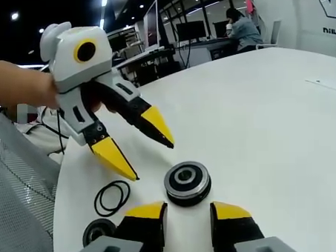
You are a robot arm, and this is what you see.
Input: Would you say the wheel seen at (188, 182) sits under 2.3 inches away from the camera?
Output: no
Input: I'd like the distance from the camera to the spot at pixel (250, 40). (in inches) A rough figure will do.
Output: approx. 63 inches
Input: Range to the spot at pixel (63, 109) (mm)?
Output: approx. 142 millimeters
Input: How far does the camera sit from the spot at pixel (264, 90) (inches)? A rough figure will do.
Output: approx. 11 inches
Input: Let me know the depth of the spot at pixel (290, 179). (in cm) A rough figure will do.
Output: approx. 11 centimeters
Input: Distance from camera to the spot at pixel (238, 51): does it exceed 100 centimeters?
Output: yes
